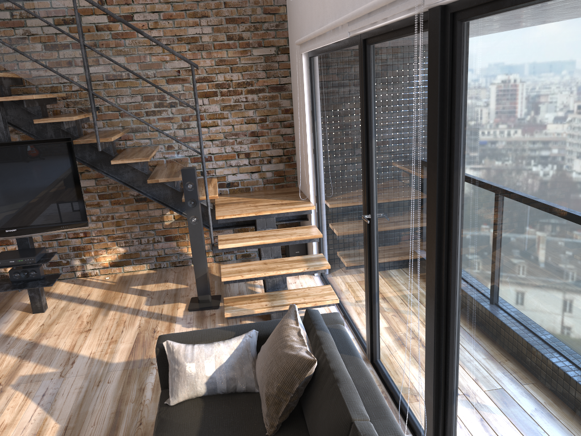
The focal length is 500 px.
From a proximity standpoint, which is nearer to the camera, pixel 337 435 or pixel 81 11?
pixel 337 435

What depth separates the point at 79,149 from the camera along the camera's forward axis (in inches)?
176

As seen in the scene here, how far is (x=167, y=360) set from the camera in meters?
2.56

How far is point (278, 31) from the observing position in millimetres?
4889

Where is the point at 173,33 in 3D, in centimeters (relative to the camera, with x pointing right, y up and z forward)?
(-110, 181, 475)

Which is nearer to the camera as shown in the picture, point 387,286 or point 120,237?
point 387,286

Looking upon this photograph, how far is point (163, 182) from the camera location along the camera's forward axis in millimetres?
4575

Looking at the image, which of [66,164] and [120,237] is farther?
[120,237]

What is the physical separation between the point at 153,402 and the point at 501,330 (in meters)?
2.18

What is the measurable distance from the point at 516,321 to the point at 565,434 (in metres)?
0.34

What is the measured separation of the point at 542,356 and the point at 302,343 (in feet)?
3.42

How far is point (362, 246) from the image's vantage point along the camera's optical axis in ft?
10.8

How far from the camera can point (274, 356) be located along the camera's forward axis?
2.27 m

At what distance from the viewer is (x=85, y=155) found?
14.7 ft

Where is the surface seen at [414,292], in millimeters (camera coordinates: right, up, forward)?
(613, -328, 2489)

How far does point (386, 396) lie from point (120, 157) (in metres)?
2.87

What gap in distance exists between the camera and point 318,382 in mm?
2123

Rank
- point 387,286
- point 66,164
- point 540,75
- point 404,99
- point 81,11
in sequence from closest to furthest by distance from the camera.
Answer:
point 540,75
point 404,99
point 387,286
point 66,164
point 81,11

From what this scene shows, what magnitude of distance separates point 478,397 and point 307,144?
3000mm

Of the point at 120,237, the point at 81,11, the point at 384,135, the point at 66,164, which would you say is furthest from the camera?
the point at 120,237

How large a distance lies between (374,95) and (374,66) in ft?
0.51

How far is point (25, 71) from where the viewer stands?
149 inches

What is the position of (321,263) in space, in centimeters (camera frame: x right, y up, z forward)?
(26, -31, 414)
